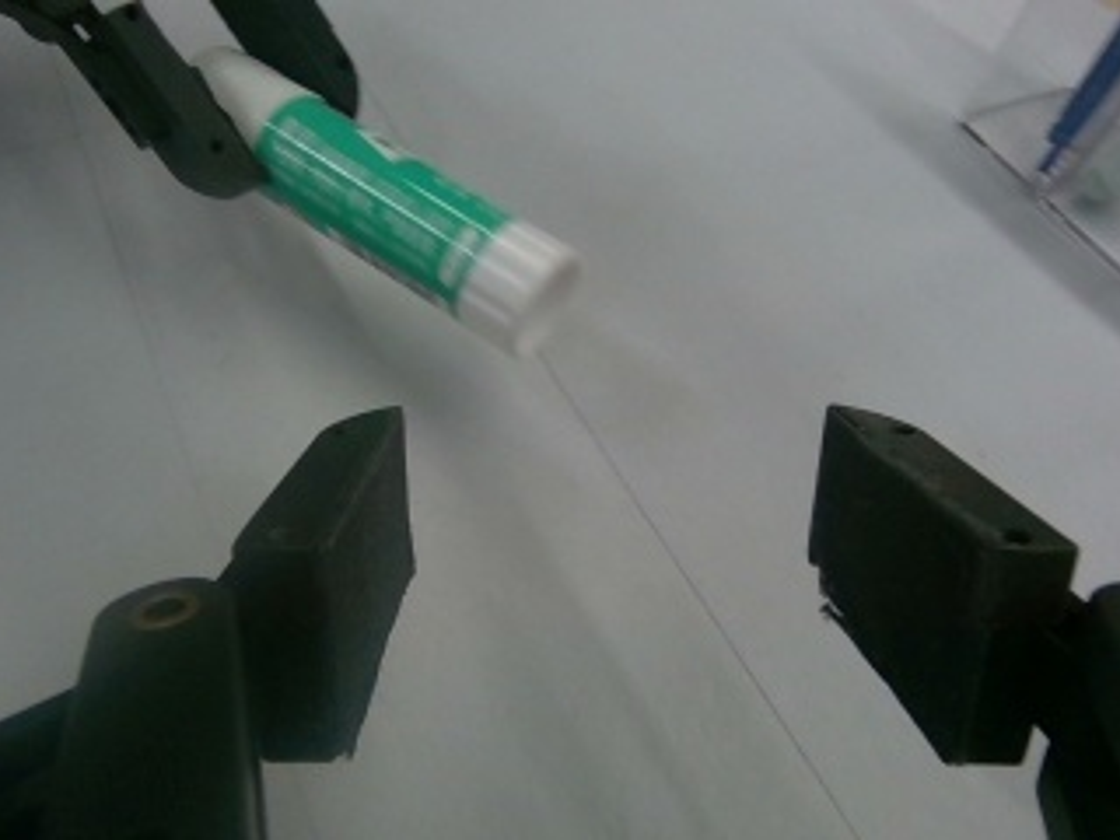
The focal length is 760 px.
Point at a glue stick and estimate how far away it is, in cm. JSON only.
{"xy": [488, 267], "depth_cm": 14.5}
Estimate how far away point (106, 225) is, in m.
0.222
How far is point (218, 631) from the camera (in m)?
0.064
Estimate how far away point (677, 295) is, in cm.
22.0
